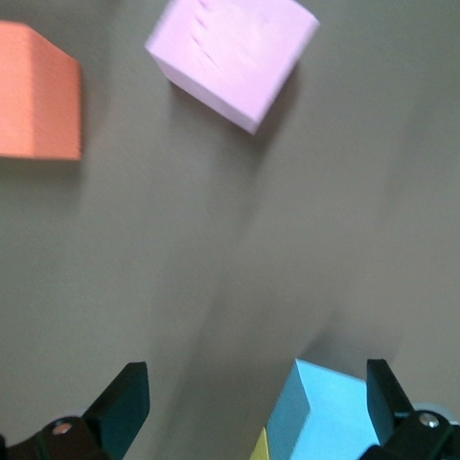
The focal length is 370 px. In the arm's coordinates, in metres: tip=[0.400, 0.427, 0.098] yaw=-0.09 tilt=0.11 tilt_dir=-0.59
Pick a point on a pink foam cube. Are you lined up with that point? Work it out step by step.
Pink foam cube: at (233, 53)
Going straight down, the gripper lands at: (251, 291)
Offset right in the picture ≈ -0.007 m
Offset up in the picture ≈ 0.143 m
Picture right, in the arm's axes = (cos(yaw), sin(yaw)) = (cos(-0.09), sin(-0.09)) = (0.996, -0.090)
Picture up, in the arm's axes = (-sin(yaw), cos(yaw)) = (0.090, 0.996)
Move = offset right × picture right + offset up × picture up = -0.007 × (0.996, -0.090) + 0.143 × (0.090, 0.996) = (0.006, 0.143) m
New position = tip + move = (0.400, 0.427) + (0.006, 0.143) = (0.406, 0.570) m
Length of the move = √(0.006² + 0.143²) = 0.143 m
Lined up (within 0.02 m)? 0.143 ≥ 0.02, so no
